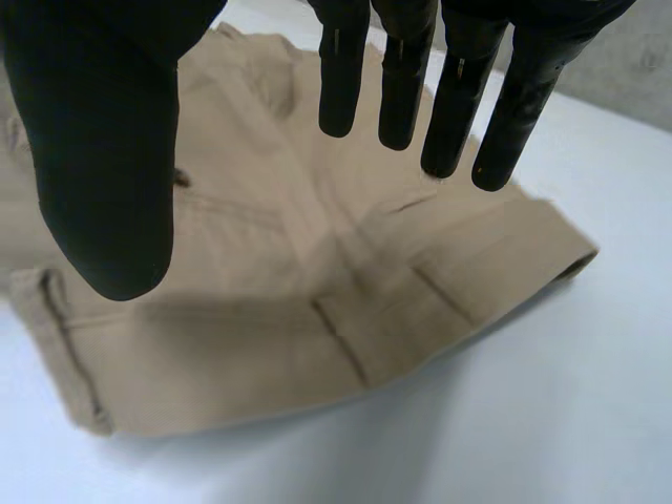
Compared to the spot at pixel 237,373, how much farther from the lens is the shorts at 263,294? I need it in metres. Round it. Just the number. 0.04
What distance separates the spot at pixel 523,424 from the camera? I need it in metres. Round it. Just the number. 0.20
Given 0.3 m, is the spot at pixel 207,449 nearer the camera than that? yep
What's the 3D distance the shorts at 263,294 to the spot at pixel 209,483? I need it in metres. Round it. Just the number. 0.10
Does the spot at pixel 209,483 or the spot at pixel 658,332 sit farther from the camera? spot at pixel 658,332
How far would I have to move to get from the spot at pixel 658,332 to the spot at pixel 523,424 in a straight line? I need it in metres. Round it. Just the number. 0.13
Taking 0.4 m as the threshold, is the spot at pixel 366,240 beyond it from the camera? nope
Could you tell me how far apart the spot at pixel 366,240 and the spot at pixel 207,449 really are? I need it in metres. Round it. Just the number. 0.15
